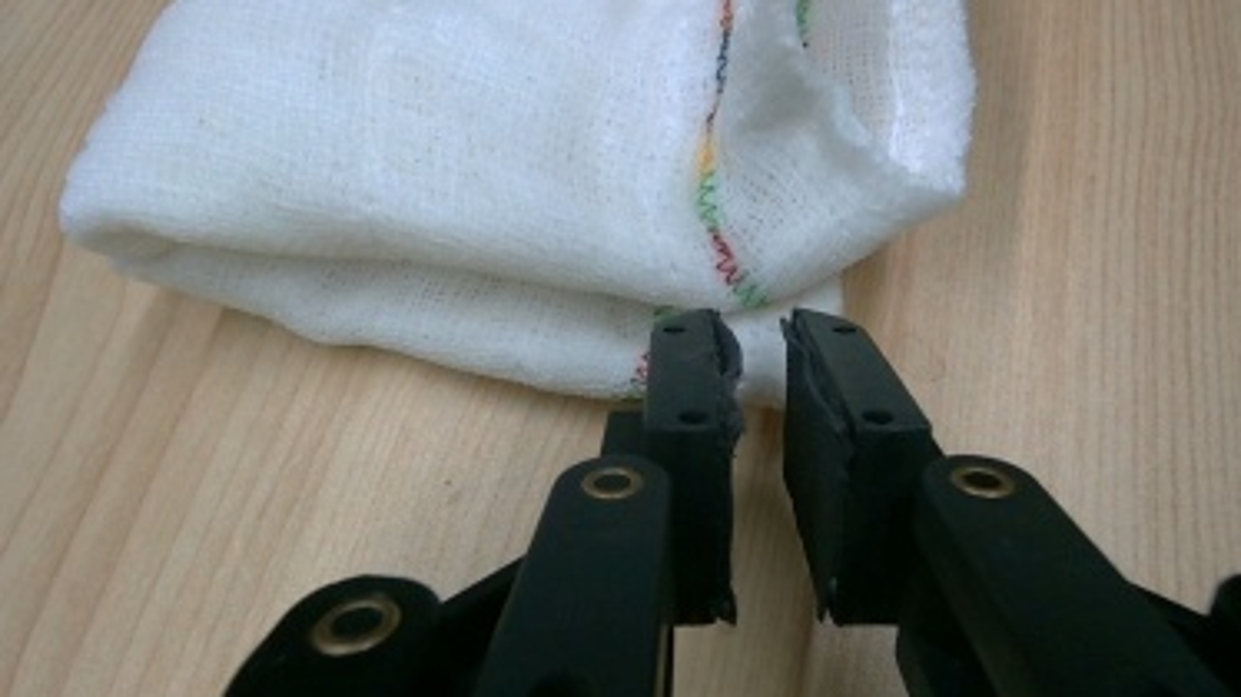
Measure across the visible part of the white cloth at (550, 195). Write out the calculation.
Real span ≈ 13.5 cm
Endpoints: (68, 195), (957, 195)
Apparent span = 957 - 68 = 889 px
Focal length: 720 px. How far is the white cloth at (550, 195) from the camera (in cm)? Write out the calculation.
Distance from the camera = focal length · real span / apparent span = 720 · 13.5 / 889 = 10.9 cm
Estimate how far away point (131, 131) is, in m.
0.109
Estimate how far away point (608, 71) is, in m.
0.121
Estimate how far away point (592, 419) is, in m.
0.125
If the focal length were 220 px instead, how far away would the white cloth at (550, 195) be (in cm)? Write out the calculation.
Distance from the camera = focal length · real span / apparent span = 220 · 13.5 / 889 = 3.3 cm
